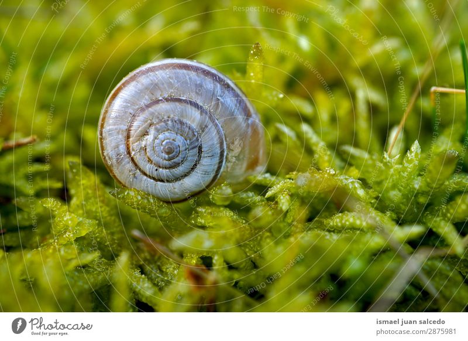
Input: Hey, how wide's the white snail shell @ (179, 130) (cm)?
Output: That'd be about 1.4cm.
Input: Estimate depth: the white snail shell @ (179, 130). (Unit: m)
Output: I'd estimate 0.045m.
